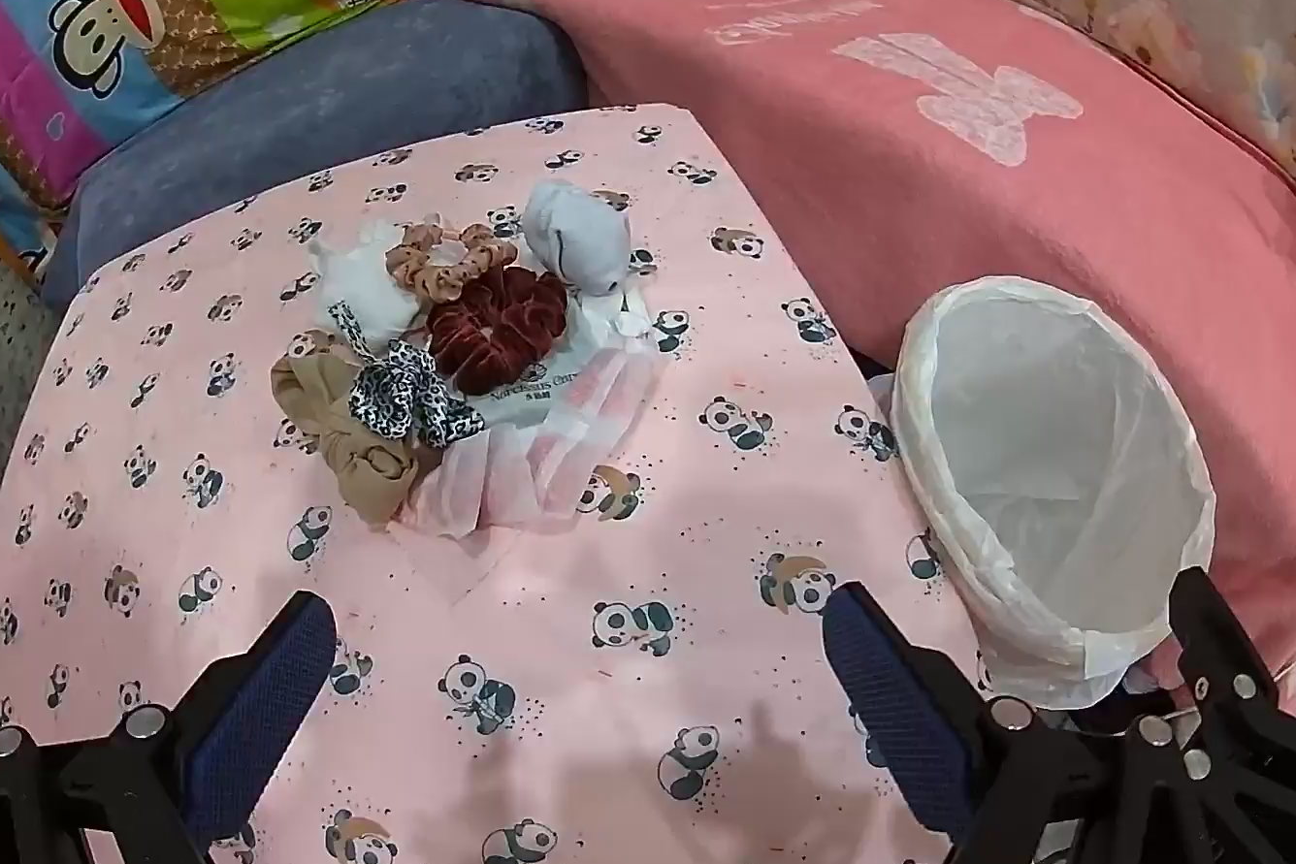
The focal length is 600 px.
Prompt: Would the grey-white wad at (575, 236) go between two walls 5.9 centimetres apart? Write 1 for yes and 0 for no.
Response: 1

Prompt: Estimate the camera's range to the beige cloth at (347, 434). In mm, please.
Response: 272 millimetres.

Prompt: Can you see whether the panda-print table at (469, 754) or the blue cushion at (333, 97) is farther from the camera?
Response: The blue cushion.

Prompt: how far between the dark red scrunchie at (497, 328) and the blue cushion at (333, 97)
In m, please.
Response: 0.550 metres.

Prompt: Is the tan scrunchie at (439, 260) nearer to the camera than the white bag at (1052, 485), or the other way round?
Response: The tan scrunchie.

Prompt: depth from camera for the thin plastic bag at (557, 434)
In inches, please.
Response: 11.2 inches.

